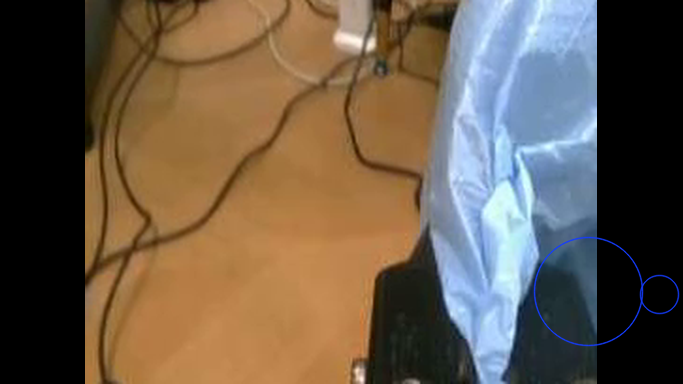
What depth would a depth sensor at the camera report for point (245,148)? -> Roughly 1041 mm.
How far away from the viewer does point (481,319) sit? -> Roughly 92 mm.
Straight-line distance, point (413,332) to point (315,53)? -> Roughly 1168 mm.
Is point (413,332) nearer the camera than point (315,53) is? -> Yes.
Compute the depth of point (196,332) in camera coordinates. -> Roughly 775 mm.
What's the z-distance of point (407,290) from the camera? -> Roughly 102 mm.
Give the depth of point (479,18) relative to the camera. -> Roughly 102 mm.
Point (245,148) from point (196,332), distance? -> Roughly 325 mm.
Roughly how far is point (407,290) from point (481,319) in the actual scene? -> Roughly 14 mm.
